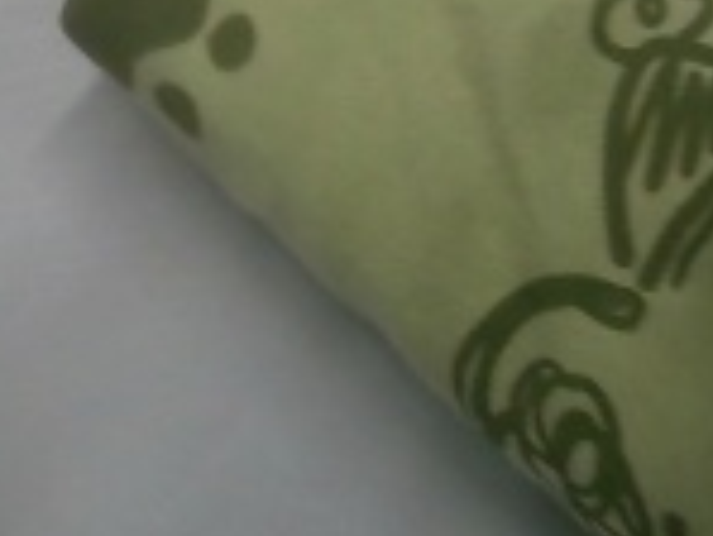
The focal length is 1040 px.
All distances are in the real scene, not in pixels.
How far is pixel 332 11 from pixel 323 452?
0.058 metres

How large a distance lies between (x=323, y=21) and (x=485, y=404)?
0.156ft

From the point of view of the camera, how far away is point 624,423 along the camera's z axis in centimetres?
11.7

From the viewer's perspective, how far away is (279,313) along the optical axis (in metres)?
0.146

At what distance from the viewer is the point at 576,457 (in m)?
0.119

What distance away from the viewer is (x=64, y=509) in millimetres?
136

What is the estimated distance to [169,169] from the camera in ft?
0.488

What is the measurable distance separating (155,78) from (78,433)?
0.049 m

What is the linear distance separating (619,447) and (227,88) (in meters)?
0.058

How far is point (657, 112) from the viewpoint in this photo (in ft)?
0.393

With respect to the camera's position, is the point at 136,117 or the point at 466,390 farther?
the point at 136,117

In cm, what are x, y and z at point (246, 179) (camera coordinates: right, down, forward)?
(-1.4, -1.1, 12.8)

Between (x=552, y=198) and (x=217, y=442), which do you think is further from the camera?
(x=217, y=442)

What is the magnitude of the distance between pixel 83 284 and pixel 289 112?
42 mm

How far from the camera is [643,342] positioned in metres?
0.117

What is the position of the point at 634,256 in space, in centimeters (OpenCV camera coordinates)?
(2.9, -0.2, 11.8)

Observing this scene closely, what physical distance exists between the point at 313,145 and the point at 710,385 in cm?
4.8

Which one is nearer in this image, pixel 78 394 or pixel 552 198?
pixel 552 198

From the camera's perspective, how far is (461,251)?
0.395 ft

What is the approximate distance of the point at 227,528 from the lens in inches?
5.47

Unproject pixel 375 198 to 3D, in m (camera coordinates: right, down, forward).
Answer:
(0.002, -0.008, 0.122)
